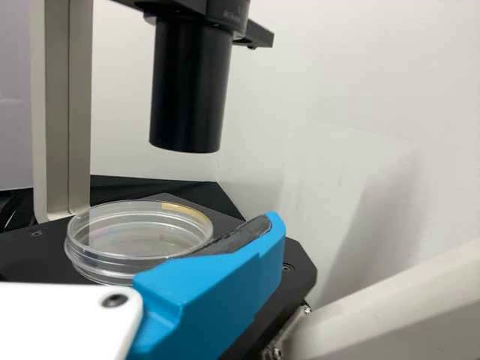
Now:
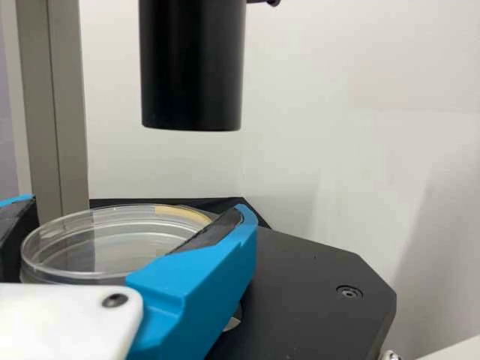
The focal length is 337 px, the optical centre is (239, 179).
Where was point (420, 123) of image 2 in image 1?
[355, 162]
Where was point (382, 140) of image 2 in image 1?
[329, 173]
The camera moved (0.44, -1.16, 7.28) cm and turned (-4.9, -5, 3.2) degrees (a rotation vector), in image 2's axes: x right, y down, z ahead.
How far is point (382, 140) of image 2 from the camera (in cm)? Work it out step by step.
Same point in image 1: (329, 173)
Lens distortion: small
With the camera's turn undone = (329, 173) rotated by (4.9, 5, -3.2) degrees = (361, 137)
Shift in x = 361 - 382 = -21 px
Pixels from centre = 361 - 239 = 122 px
Depth = (focal length * move right - pixels from centre * move ahead) / shift = (337 * 0.44 - 122 * 7.28) / (-21) = (148.28 - 888.16) / (-21) = -739.88 / (-21) = 35.2 cm
